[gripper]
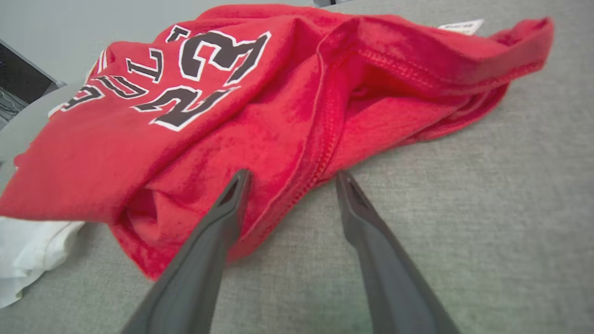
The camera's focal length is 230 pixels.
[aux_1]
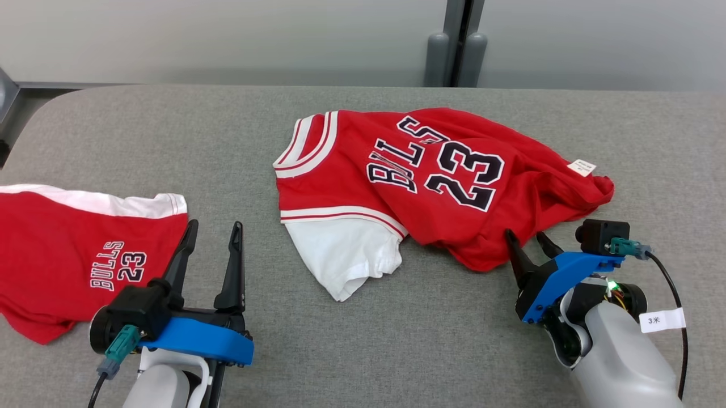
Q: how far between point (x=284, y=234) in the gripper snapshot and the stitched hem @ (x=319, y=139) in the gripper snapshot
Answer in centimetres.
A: 4.7 cm
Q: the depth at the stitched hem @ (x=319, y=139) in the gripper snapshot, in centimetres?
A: 10.2 cm
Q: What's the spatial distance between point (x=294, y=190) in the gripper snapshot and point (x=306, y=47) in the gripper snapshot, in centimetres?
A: 8.7 cm
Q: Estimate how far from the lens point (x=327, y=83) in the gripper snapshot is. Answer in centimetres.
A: 10.5 cm
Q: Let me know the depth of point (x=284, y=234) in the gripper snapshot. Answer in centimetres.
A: 10.7 cm
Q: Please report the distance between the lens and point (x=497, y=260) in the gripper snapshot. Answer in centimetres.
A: 8.1 cm
